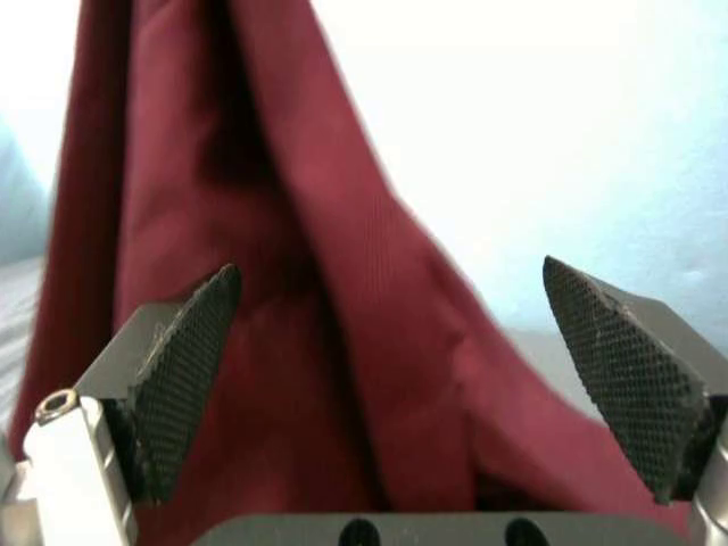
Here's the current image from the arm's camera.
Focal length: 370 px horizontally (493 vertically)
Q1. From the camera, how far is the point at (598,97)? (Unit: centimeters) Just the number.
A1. 42.6

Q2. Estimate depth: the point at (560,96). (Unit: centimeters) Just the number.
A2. 44.2

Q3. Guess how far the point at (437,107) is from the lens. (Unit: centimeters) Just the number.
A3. 50.5

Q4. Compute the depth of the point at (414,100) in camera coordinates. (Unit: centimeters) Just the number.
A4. 51.5

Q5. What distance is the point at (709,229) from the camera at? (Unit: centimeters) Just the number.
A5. 41.6

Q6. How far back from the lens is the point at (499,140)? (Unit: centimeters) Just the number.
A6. 48.2

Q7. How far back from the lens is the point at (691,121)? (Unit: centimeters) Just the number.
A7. 39.8

